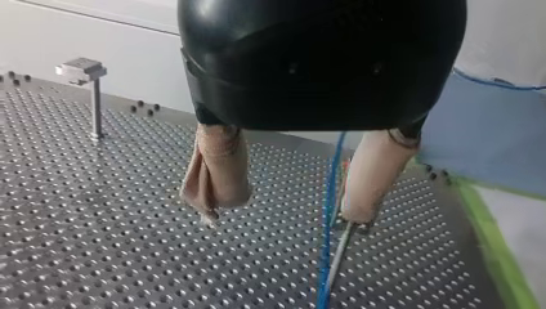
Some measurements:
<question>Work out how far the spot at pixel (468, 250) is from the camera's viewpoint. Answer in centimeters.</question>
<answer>It's about 50.8 centimeters away.</answer>
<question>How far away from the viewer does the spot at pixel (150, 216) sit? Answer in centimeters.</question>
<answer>44.6 centimeters from the camera.</answer>
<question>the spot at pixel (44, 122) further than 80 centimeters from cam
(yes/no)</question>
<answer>No</answer>
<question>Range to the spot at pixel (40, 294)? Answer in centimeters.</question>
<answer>It's roughly 33.2 centimeters from the lens.</answer>
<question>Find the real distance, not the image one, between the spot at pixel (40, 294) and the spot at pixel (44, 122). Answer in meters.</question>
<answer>Close to 0.342 meters.</answer>
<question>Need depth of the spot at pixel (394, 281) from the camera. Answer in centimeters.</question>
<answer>That's 43.0 centimeters.</answer>
